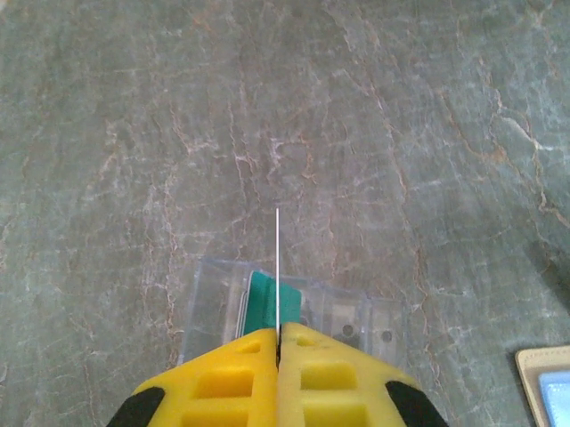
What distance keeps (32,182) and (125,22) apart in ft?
0.642

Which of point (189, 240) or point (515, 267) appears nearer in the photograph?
point (515, 267)

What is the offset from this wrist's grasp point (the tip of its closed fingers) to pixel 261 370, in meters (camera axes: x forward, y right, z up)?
(-0.025, -0.005, 0.004)

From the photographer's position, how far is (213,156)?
0.289 m

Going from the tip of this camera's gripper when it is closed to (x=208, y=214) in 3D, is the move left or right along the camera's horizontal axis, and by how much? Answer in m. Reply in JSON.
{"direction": "left", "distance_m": 0.056}

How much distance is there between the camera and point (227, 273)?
25.1cm

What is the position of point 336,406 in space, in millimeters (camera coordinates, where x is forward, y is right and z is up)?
(58, 9, -32)

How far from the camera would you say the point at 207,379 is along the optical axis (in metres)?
0.070

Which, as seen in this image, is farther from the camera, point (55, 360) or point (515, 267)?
point (55, 360)

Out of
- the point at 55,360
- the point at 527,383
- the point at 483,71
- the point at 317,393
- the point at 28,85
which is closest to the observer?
the point at 317,393

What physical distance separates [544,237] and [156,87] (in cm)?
33.5

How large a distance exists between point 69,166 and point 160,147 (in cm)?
8.8

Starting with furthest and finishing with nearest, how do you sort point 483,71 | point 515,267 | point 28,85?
1. point 28,85
2. point 483,71
3. point 515,267

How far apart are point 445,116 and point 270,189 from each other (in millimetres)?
147

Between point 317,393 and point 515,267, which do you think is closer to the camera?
point 317,393

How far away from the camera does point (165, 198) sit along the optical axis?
0.925ft

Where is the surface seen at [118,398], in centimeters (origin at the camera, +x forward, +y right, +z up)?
(23.1, -10.8, -12.3)

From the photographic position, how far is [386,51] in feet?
0.986

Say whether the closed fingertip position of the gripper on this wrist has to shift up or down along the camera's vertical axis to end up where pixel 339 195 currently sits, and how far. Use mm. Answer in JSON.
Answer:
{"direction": "up", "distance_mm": 49}

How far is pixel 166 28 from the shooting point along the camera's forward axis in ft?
1.174

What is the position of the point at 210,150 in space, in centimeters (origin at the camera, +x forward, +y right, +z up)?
(29.2, -5.8, 5.3)

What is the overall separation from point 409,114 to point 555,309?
16.4 cm

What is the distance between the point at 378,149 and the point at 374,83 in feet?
0.211

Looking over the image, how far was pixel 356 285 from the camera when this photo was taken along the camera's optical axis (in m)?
0.233

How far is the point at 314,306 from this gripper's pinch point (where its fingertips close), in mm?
142

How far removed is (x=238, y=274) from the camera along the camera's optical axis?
24.9 cm

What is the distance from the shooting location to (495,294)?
0.217 m
